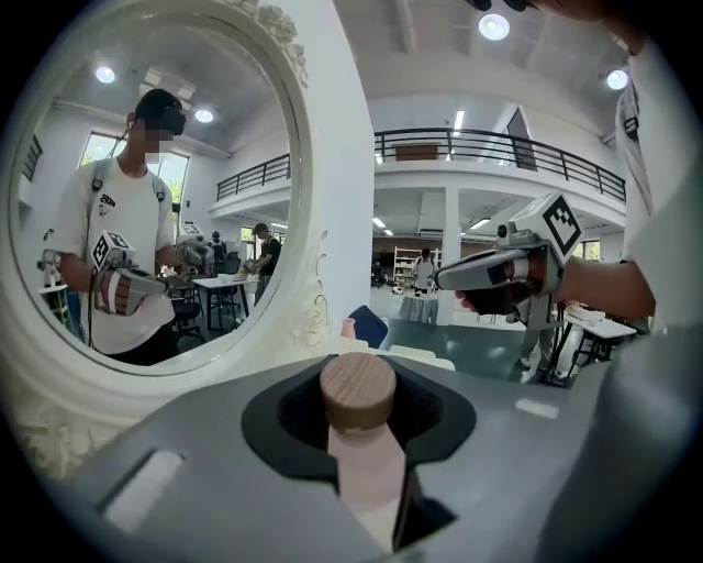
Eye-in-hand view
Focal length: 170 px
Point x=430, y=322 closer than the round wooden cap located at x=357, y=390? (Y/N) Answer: N
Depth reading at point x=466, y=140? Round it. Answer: 2.2 metres
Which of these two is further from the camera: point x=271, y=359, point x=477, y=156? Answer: point x=477, y=156
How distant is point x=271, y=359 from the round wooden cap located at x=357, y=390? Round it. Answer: 0.3 metres
